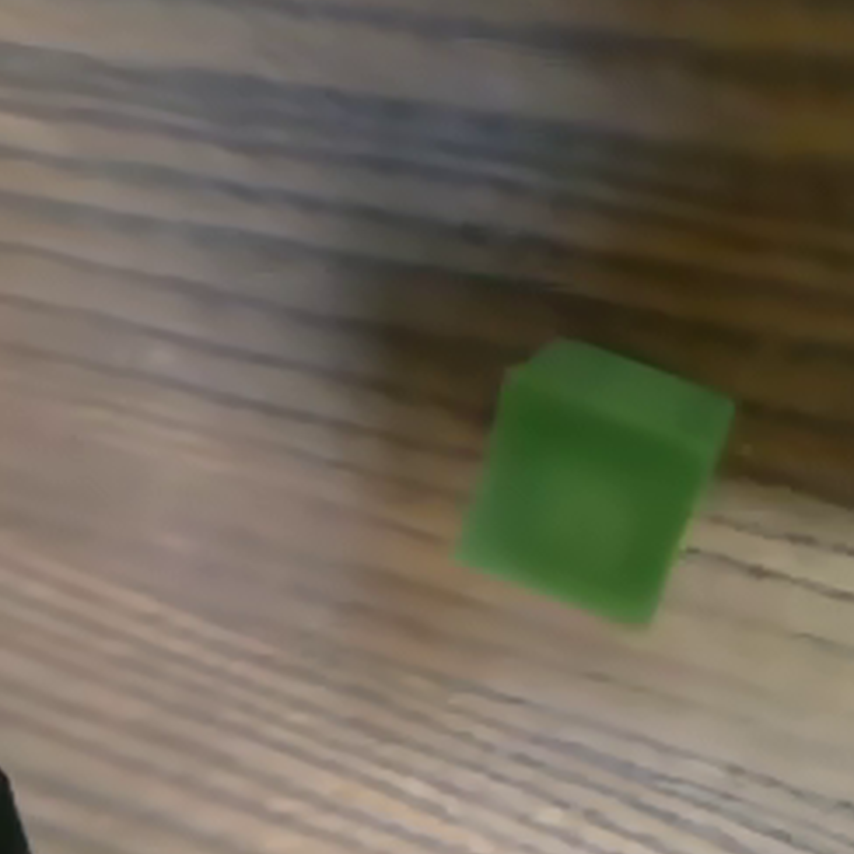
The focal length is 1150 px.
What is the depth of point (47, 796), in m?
0.199
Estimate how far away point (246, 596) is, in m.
0.179
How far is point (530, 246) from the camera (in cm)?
15.5
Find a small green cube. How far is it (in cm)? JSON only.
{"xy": [600, 484], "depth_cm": 13.5}
